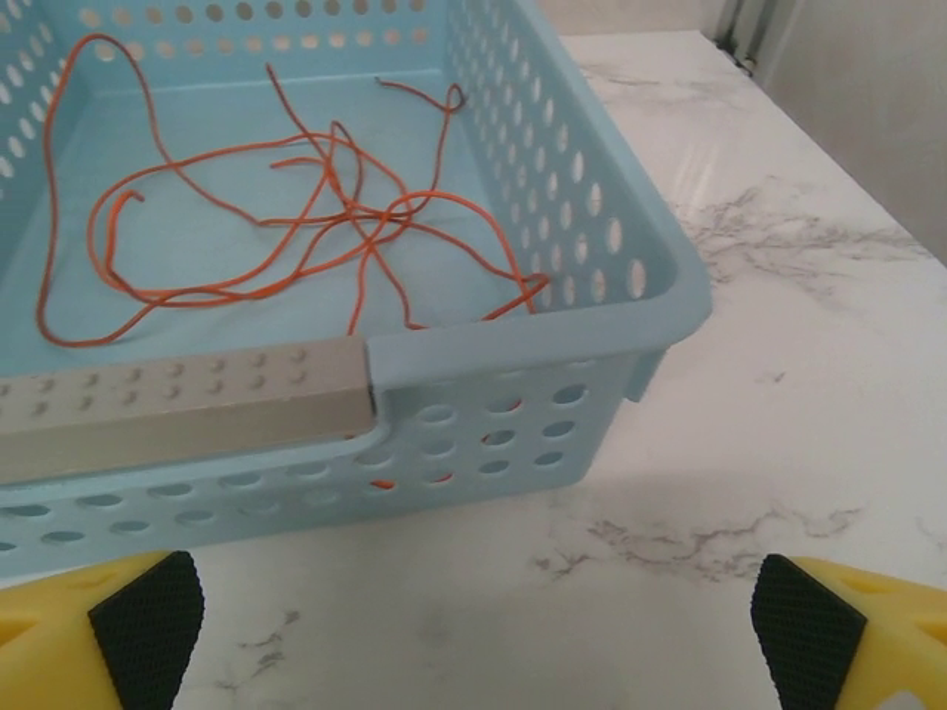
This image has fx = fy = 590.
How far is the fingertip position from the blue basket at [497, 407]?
3.8 centimetres
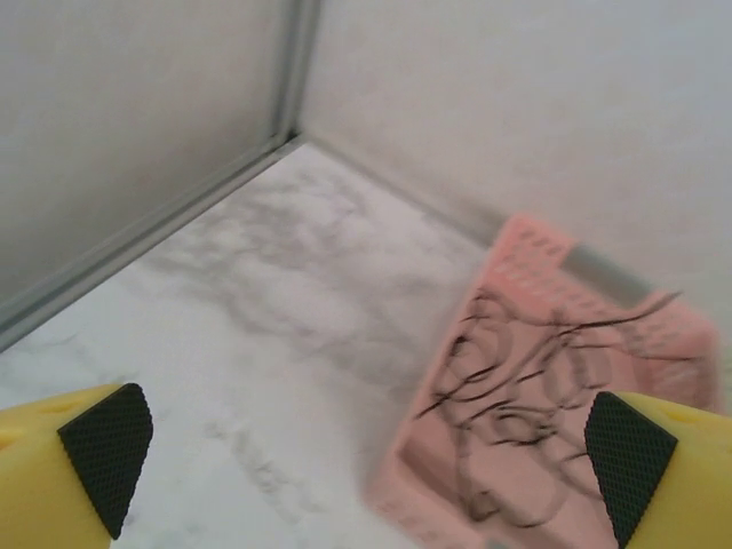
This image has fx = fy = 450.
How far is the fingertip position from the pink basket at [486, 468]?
28.2 centimetres
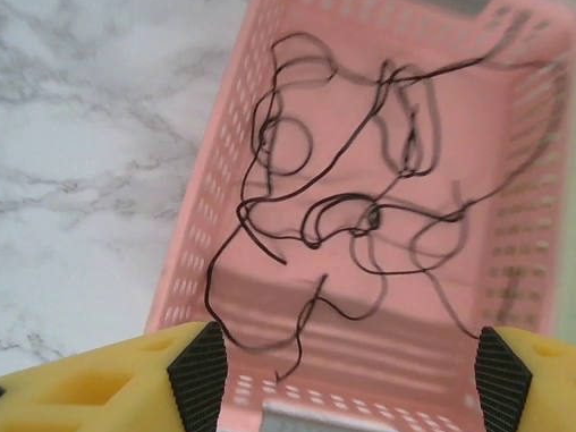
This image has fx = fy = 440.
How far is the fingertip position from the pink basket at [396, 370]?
23.2 centimetres
